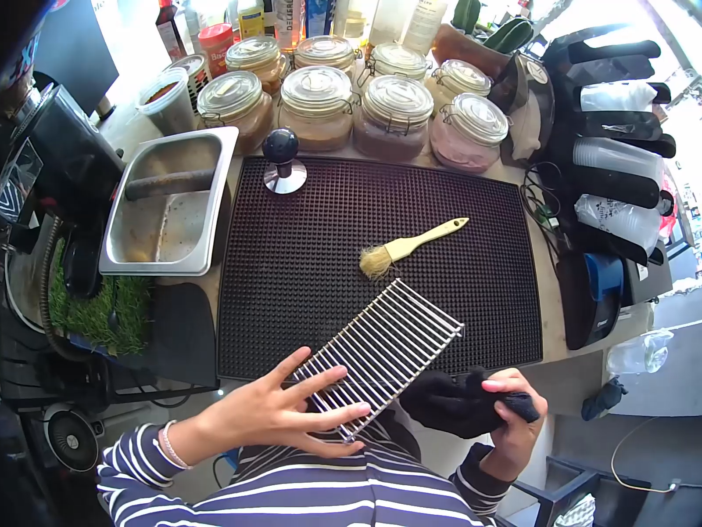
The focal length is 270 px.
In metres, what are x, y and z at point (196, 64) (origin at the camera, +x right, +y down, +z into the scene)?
(-0.275, -0.339, 0.310)

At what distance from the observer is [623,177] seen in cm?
34.0

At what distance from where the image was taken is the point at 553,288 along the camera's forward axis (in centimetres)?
35.0

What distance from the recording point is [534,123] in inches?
13.86

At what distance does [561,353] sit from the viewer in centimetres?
32.2

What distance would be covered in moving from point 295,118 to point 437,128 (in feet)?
0.702

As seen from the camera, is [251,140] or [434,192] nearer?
[251,140]

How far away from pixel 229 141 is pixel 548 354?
0.519m

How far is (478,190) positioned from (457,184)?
0.122 feet

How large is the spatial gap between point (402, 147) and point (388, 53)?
17.7cm

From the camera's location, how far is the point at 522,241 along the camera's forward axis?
1.196 feet

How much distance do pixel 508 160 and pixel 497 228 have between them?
0.160m

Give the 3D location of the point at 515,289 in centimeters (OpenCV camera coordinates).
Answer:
(23.7, 3.7, 33.9)

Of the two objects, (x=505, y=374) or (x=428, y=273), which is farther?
(x=428, y=273)

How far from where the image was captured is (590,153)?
0.275 m

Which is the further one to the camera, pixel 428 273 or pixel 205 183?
pixel 428 273

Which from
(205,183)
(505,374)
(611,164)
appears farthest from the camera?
(611,164)

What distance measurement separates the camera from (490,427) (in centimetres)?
20.8

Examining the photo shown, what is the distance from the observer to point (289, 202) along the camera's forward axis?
0.344m

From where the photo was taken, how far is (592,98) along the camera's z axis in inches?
9.22

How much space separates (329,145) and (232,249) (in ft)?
0.621

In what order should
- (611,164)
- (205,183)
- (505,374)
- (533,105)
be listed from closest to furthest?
(505,374), (205,183), (611,164), (533,105)

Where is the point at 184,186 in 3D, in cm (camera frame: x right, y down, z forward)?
(-17.7, -8.0, 23.8)
